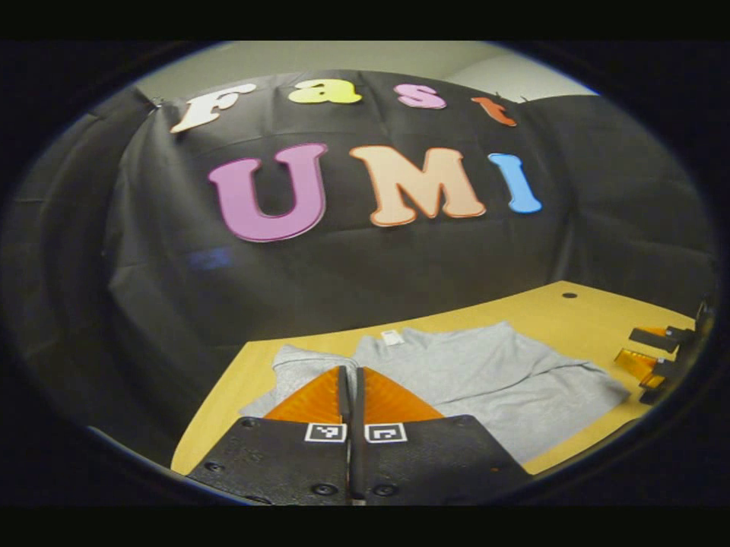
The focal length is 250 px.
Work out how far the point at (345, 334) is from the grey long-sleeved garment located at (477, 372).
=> It comes to 357 mm.
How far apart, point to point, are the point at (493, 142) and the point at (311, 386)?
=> Straight line: 820 mm.
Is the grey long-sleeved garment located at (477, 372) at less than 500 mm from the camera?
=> yes
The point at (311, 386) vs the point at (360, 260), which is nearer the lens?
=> The point at (311, 386) sits closer.
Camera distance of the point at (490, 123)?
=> I'd say 562 mm.
